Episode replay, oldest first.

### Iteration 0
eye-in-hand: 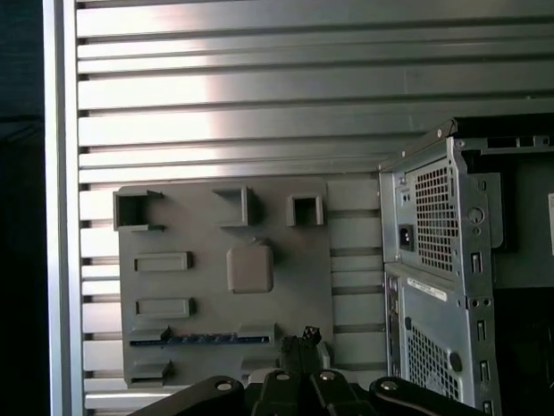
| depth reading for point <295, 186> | 14.5 in. |
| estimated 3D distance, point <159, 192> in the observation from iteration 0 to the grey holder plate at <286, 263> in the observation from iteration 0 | 5.8 in. |
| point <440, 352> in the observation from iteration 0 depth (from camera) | 9.2 in. |

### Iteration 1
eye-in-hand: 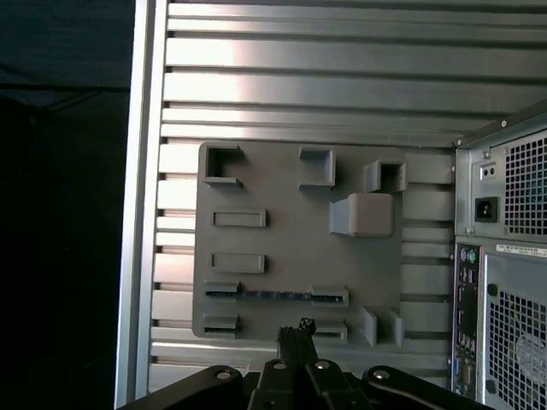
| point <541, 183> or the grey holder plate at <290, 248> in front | Point <541, 183>. |
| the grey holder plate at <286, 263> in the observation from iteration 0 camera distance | 14.3 in. |
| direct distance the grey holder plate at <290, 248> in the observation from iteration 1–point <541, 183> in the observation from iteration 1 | 8.7 in. |
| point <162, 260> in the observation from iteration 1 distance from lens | 14.5 in. |
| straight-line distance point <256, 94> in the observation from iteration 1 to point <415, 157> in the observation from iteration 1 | 7.3 in. |
